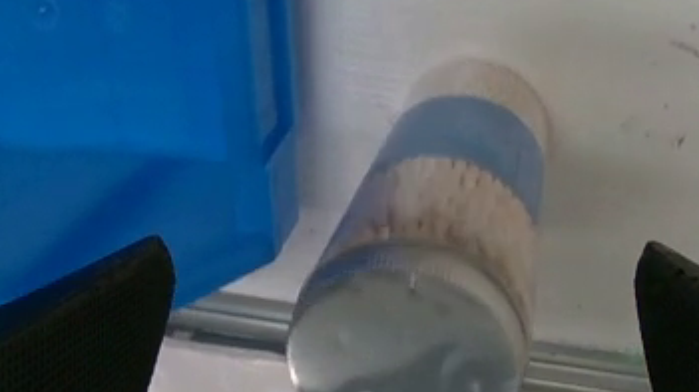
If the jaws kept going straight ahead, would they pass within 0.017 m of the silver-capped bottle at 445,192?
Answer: No
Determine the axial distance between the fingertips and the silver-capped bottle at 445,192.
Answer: 44 mm
